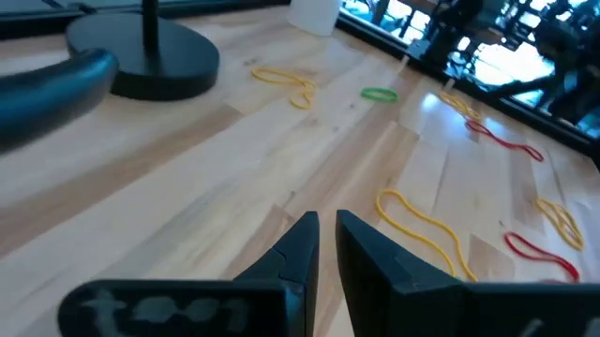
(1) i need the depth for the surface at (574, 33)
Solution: Approx. 417 millimetres
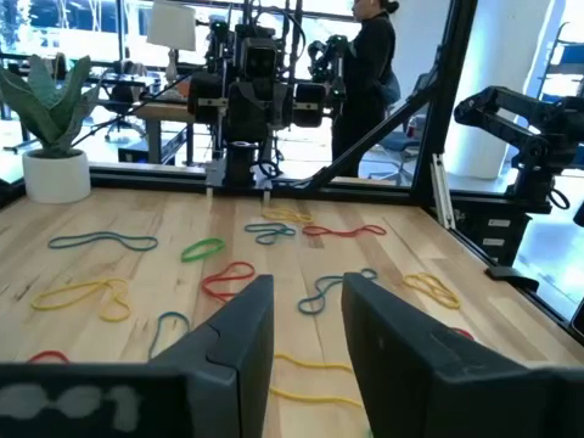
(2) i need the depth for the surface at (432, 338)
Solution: Approx. 70 millimetres
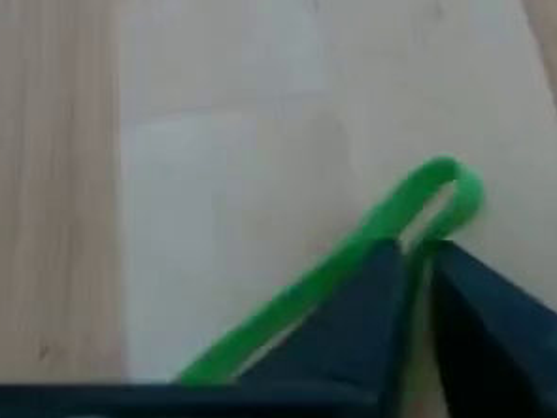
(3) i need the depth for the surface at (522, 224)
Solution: Approx. 102 millimetres
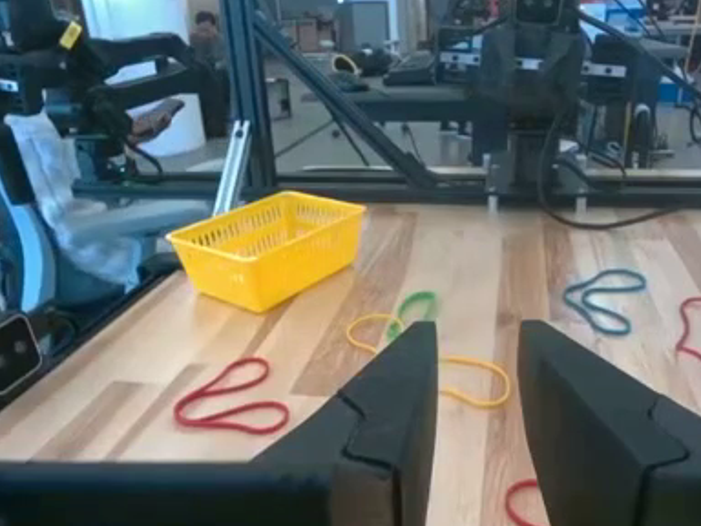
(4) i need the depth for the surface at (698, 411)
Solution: Approx. 347 millimetres
